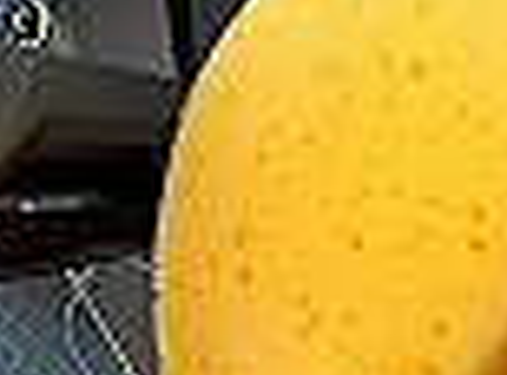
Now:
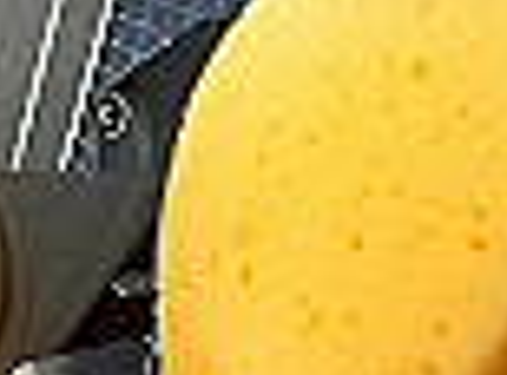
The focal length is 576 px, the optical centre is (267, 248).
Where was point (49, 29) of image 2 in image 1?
out of view
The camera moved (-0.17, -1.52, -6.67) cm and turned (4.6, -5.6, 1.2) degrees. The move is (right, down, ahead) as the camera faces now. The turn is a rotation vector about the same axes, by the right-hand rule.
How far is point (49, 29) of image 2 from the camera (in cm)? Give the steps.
In image 1: out of view, so can't triangulate
Depth by eye ≈ 122.1 cm
